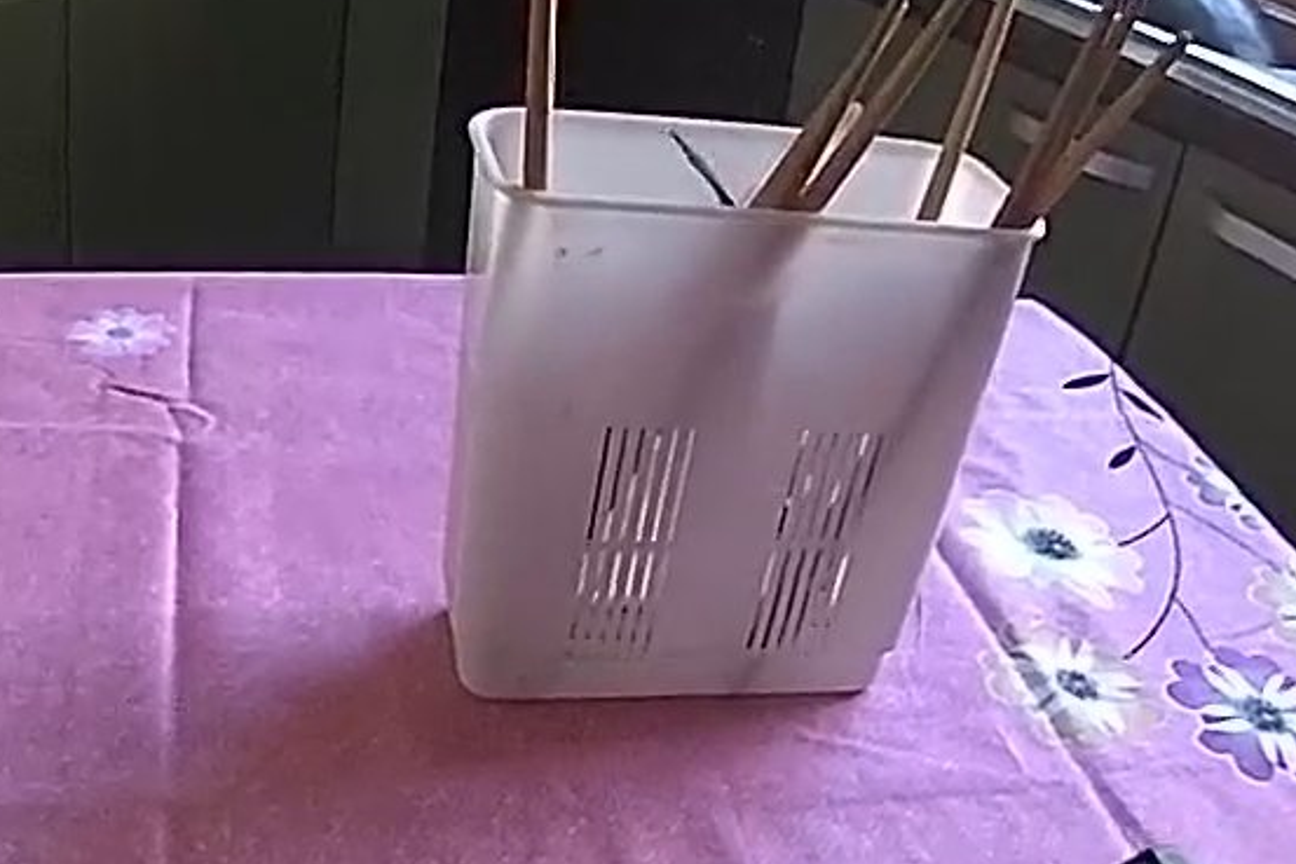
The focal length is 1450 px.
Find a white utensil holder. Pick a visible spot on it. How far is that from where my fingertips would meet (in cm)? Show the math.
Where the fingertips would meet: pixel (491, 844), depth: about 13.1 cm
White utensil holder: pixel (711, 420), depth: about 36.4 cm
Forward = object depth - fingertip depth = 36.4 - 13.1 = 23.3 cm
Right of the fingertips: about 5.5 cm
Down from the fingertips: about -4.7 cm
Total distance = sqrt(forward^2 + right^2 + down^2) = sqrt(23.3^2 + 5.5^2 + (-4.7)^2) = 24.4 cm
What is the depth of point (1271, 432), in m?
0.870
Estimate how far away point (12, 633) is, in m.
0.416
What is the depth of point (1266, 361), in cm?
86.0
